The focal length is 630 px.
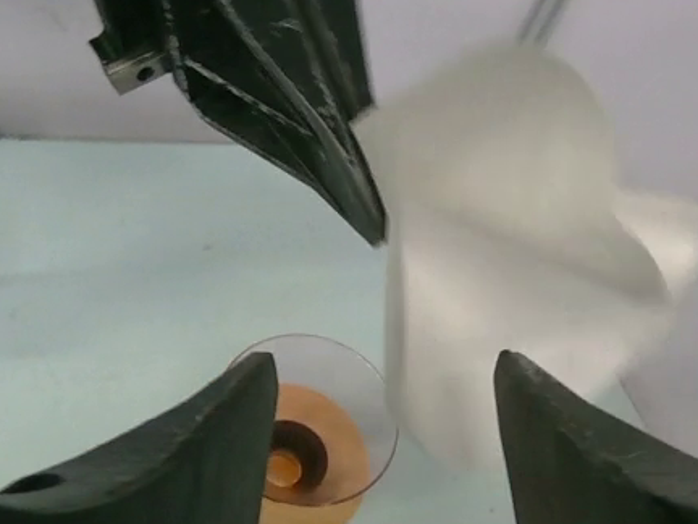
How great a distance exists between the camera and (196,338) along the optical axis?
0.638 meters

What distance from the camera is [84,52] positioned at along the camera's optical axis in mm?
754

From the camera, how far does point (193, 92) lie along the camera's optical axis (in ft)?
0.697

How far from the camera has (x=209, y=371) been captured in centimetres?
61.9

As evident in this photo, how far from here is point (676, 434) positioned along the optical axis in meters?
0.694

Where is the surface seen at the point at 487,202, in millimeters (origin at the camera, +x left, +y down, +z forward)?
(-36, -15, 164)

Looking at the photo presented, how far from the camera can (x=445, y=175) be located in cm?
16.5

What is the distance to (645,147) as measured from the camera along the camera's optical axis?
72.8 centimetres

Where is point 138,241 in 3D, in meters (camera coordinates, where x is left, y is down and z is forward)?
(0.227, -0.021, 0.698)

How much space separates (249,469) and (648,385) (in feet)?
2.377

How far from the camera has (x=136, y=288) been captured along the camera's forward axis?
25.93 inches

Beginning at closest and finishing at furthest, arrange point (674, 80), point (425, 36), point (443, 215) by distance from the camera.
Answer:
point (443, 215), point (674, 80), point (425, 36)

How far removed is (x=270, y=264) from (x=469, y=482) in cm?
32.1

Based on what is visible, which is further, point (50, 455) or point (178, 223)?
point (178, 223)

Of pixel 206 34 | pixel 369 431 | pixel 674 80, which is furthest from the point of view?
pixel 674 80

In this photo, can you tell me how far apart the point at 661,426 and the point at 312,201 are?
50.4 cm

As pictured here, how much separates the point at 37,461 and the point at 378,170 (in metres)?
0.479

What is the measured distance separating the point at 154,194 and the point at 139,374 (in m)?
0.238

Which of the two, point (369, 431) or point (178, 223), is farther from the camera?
point (178, 223)

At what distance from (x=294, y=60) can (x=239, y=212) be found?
60.2 cm

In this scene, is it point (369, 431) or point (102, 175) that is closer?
point (369, 431)

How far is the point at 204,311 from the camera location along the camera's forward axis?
0.662 metres

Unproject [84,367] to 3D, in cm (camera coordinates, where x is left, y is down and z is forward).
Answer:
(24.2, 9.7, 58.9)
